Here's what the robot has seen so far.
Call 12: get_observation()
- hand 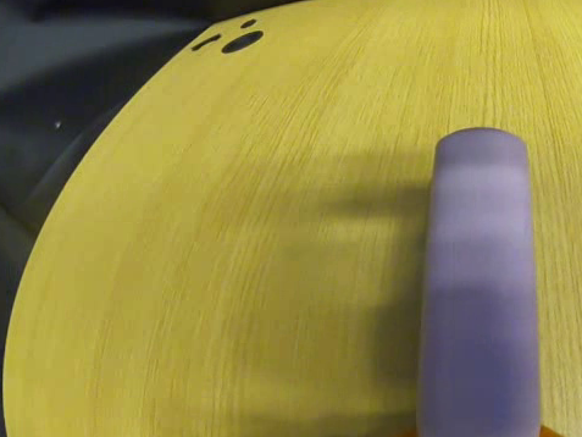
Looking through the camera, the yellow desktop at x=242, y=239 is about 226 mm away.
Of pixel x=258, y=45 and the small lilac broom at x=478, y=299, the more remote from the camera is pixel x=258, y=45.
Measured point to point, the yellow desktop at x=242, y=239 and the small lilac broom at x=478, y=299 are 151 mm apart.
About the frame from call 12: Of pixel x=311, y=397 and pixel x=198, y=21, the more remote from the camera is pixel x=198, y=21.
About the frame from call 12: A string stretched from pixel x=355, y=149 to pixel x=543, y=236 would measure 126 mm.
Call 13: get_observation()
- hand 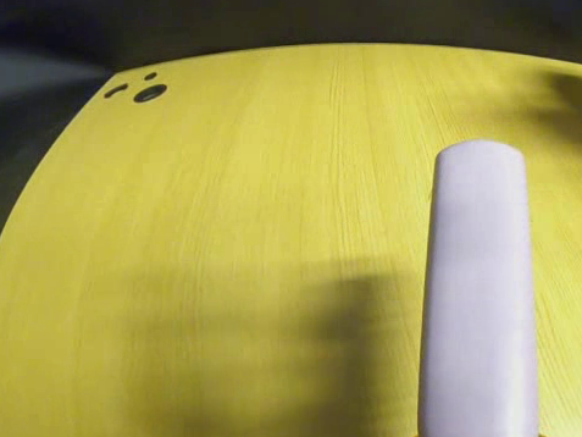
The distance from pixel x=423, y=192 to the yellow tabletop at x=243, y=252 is 173 mm.
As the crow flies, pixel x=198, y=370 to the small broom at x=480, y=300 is 225 mm.
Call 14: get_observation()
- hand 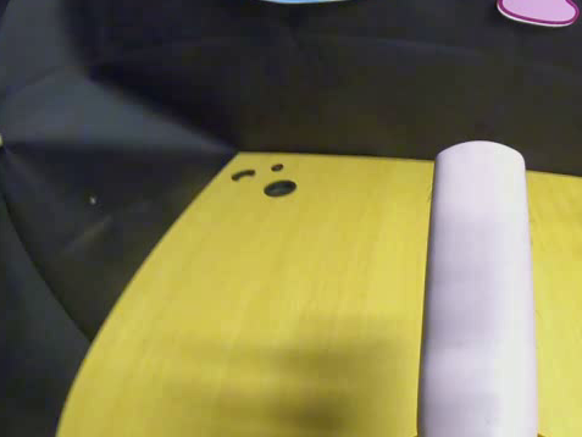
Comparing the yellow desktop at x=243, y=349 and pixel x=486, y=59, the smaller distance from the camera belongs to the yellow desktop at x=243, y=349.
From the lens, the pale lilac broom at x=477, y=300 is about 103 mm away.
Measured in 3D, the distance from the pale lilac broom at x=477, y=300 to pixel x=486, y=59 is 502 mm.
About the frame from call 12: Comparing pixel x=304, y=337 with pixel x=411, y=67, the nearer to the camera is pixel x=304, y=337.
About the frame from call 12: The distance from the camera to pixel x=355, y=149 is 234 mm.
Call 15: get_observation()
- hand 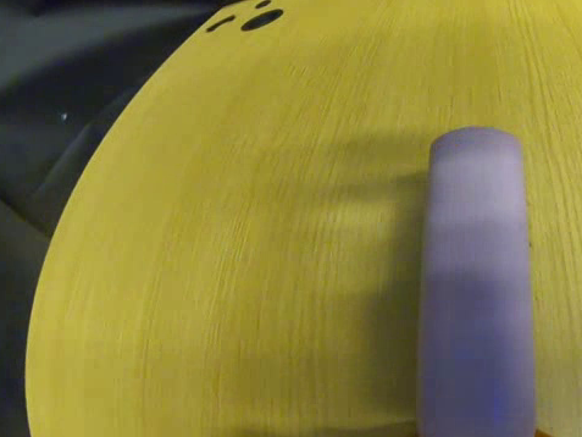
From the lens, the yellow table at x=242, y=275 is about 215 mm away.
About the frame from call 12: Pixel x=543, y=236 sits 152 mm from the camera.
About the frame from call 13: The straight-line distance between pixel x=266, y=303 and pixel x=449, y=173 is 199 mm.
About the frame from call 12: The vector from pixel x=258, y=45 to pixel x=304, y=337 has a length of 367 mm.
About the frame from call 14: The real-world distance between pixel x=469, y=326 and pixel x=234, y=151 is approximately 684 mm.
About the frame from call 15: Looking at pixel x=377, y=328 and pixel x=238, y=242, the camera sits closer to pixel x=377, y=328.
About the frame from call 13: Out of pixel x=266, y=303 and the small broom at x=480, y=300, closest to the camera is the small broom at x=480, y=300.
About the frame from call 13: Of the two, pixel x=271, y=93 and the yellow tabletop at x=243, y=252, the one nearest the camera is the yellow tabletop at x=243, y=252.
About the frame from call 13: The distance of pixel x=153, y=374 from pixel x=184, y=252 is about 117 mm.
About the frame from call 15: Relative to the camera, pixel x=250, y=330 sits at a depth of 196 mm.
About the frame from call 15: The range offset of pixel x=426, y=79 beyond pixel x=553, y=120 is 60 mm.
